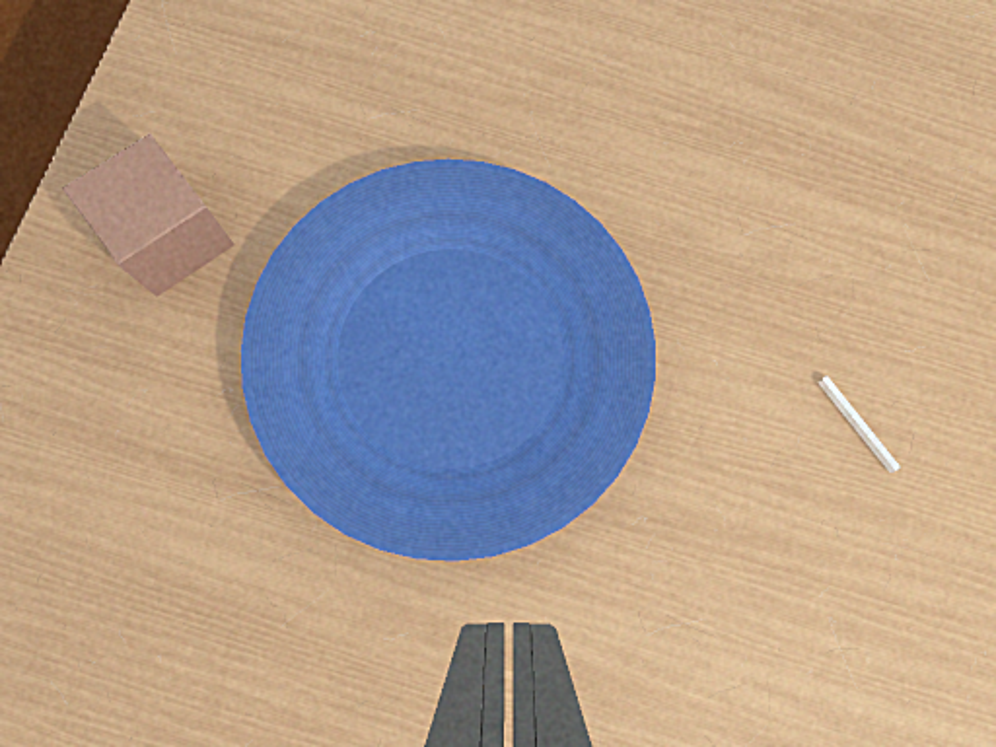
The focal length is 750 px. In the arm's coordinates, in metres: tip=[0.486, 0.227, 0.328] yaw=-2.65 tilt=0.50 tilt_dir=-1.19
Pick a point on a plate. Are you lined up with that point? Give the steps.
Plate: pixel (448, 360)
Going straight down, the gripper lands at: (473, 570)
Error right in the picture ≈ -0.013 m
Error up in the picture ≈ 0.093 m
Picture right, in the arm's axes = (cos(yaw), sin(yaw)) = (cos(-2.65), sin(-2.65)) = (-0.882, -0.472)
Picture up, in the arm's axes = (-sin(yaw), cos(yaw)) = (0.472, -0.882)
Move = error right × picture right + error up × picture up = -0.013 × (-0.882, -0.472) + 0.093 × (0.472, -0.882) = (0.055, -0.076) m
New position = tip + move = (0.486, 0.227) + (0.055, -0.076) = (0.541, 0.151) m
Distance to move = √(0.055² + (-0.076)²) = 0.094 m
Lined up (within 0.02 m)? 0.094 ≥ 0.02, so no
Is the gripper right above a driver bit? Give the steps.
Driver bit: pixel (858, 425)
Going straight down, the gripper lands at: (473, 570)
Error right in the picture ≈ 0.177 m
Error up in the picture ≈ 0.066 m
Picture right, in the arm's axes = (cos(yaw), sin(yaw)) = (cos(-2.65), sin(-2.65)) = (-0.882, -0.472)
Picture up, in the arm's axes = (-sin(yaw), cos(yaw)) = (0.472, -0.882)
Move = error right × picture right + error up × picture up = 0.177 × (-0.882, -0.472) + 0.066 × (0.472, -0.882) = (-0.125, -0.142) m
New position = tip + move = (0.486, 0.227) + (-0.125, -0.142) = (0.361, 0.085) m
Distance to move = √((-0.125)² + (-0.142)²) = 0.189 m
Lined up (within 0.02 m)? 0.189 ≥ 0.02, so no
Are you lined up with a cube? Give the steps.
Cube: pixel (148, 216)
Going straight down, the gripper lands at: (473, 570)
Error right in the picture ≈ -0.139 m
Error up in the picture ≈ 0.143 m
Picture right, in the arm's axes = (cos(yaw), sin(yaw)) = (cos(-2.65), sin(-2.65)) = (-0.882, -0.472)
Picture up, in the arm's axes = (-sin(yaw), cos(yaw)) = (0.472, -0.882)
Move = error right × picture right + error up × picture up = -0.139 × (-0.882, -0.472) + 0.143 × (0.472, -0.882) = (0.190, -0.061) m
New position = tip + move = (0.486, 0.227) + (0.190, -0.061) = (0.676, 0.166) m
Distance to move = √(0.190² + (-0.061)²) = 0.200 m
Lined up (within 0.02 m)? 0.200 ≥ 0.02, so no
